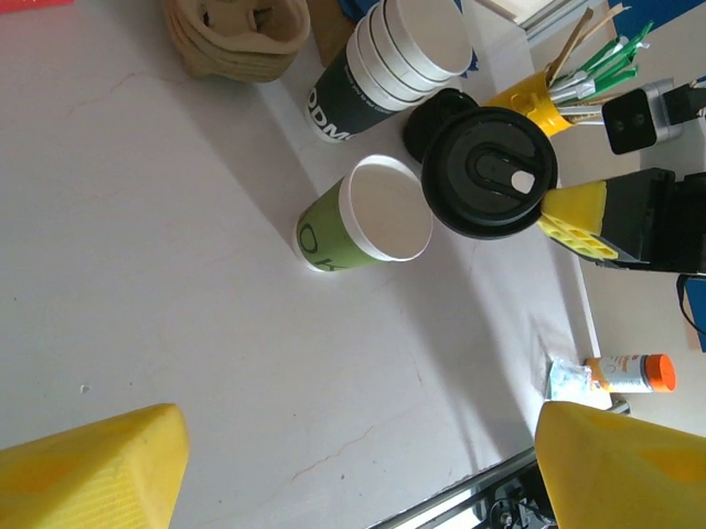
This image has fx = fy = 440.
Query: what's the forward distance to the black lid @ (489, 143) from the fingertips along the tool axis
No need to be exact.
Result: Approx. 22 centimetres.
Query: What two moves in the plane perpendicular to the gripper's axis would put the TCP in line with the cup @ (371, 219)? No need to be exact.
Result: Shift 1 centimetre to the right and 4 centimetres down.
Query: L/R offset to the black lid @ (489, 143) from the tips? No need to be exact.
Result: Right 8 centimetres.
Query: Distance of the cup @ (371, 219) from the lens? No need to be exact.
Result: Approx. 33 centimetres.
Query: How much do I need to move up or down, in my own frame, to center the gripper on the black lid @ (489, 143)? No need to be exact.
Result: Up 2 centimetres.
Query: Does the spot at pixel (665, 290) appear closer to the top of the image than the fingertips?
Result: Yes.
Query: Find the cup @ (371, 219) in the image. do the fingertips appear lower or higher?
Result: In the image, the fingertips appear lower than the cup @ (371, 219).
